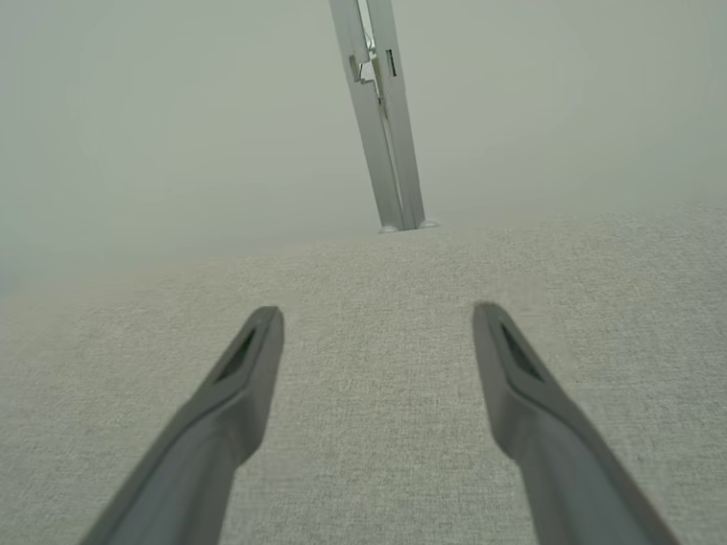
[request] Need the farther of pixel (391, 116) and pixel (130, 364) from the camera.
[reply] pixel (391, 116)
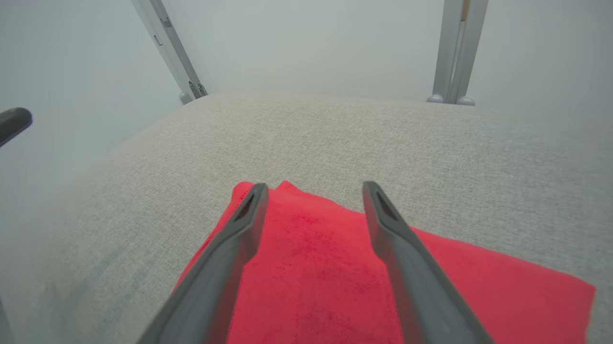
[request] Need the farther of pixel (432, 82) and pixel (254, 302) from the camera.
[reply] pixel (432, 82)
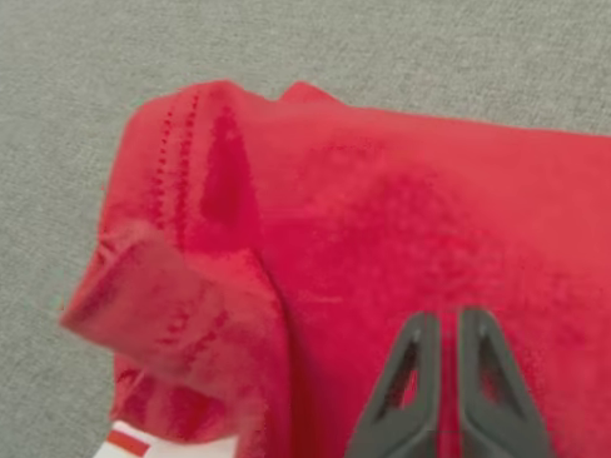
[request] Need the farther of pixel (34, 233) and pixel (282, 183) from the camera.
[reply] pixel (34, 233)
